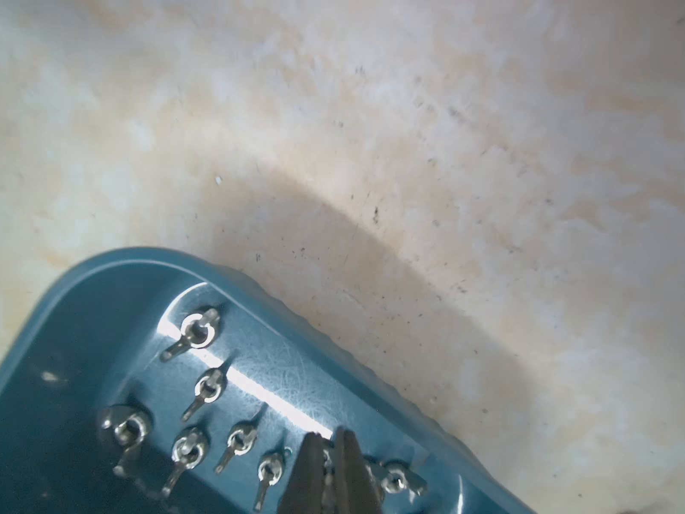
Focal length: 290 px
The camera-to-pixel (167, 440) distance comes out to 16.6 cm.
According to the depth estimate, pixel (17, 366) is 10.2 cm from the camera.
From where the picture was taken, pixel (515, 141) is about 16.0 cm away.
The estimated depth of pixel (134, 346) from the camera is 15.8 cm.
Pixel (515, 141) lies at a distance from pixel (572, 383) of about 13.2 cm.
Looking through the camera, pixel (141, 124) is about 15.6 cm away.
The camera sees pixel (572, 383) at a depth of 17.1 cm.
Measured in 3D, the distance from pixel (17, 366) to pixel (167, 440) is 9.3 cm.
